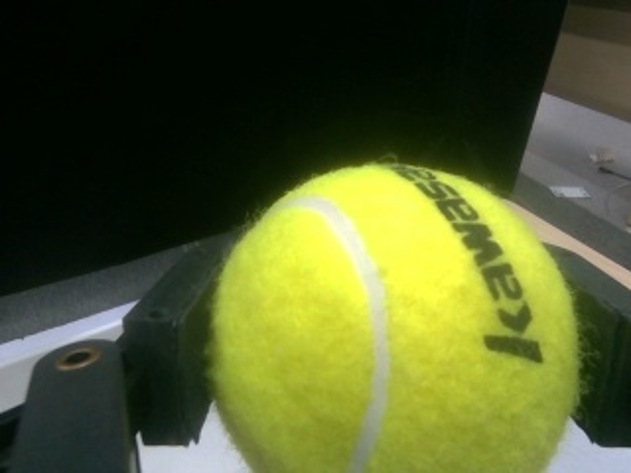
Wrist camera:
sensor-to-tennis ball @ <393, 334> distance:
5.5 centimeters
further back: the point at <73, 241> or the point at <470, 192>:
the point at <73, 241>
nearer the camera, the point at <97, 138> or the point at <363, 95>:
the point at <97, 138>
